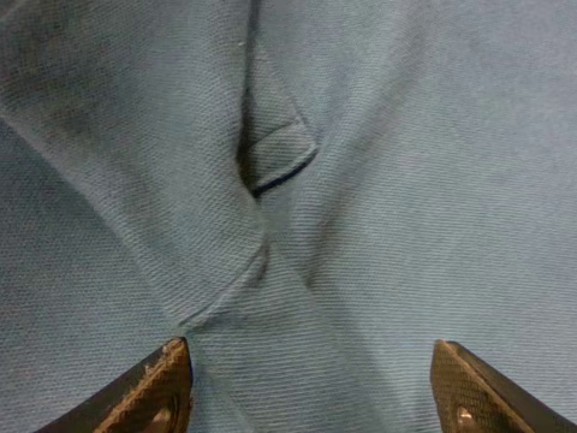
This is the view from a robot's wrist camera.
Query: Check whether the distance from the camera to the point at (533, 355) is below 11 inches. Return a boolean.
Result: True
Query: the depth at the point at (380, 87)? In inches, please.
Result: 5.5 inches
Query: Is the point at (498, 84) nearer the camera than the point at (372, 392) is? Return a boolean.
Result: False
Query: Along the viewing direction, how far away is the point at (29, 69)? In inches, please.
Result: 4.6 inches
Query: What is the distance between the camera and the point at (340, 132)? In inches, please.
Result: 5.3 inches
Query: How far would I have to move to get from the point at (287, 94) to the point at (533, 355) in a straight line? In inches, please.
Result: 4.9 inches
Query: How much distance separates the camera from the point at (287, 94)? In inches, please.
Result: 5.2 inches
